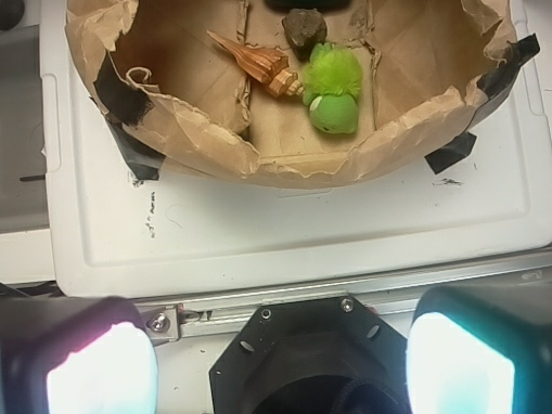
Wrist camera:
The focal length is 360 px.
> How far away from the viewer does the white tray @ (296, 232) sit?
277 millimetres
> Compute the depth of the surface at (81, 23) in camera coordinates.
169 millimetres
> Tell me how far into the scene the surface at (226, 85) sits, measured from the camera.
275 millimetres
